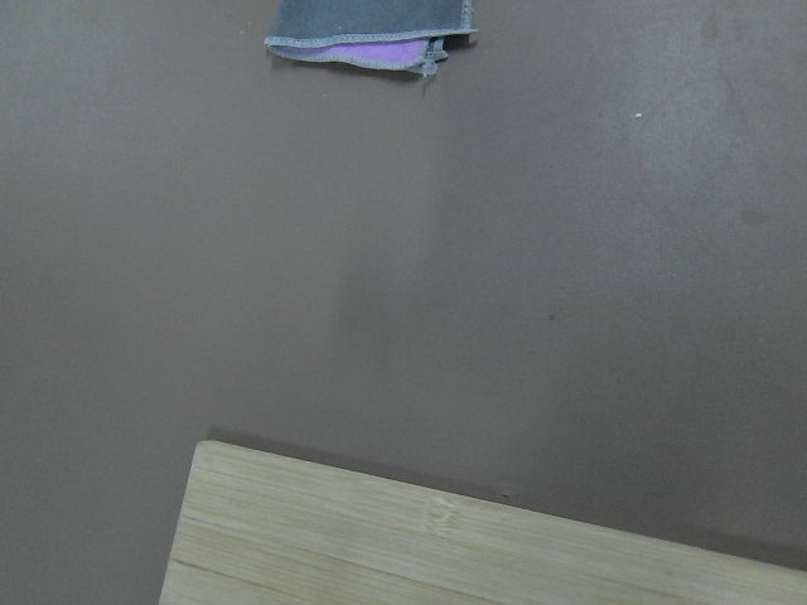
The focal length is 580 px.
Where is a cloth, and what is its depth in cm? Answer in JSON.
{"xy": [376, 34], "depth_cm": 36.3}
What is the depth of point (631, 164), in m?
0.320
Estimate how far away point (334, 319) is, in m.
0.345
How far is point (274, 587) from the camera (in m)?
0.301
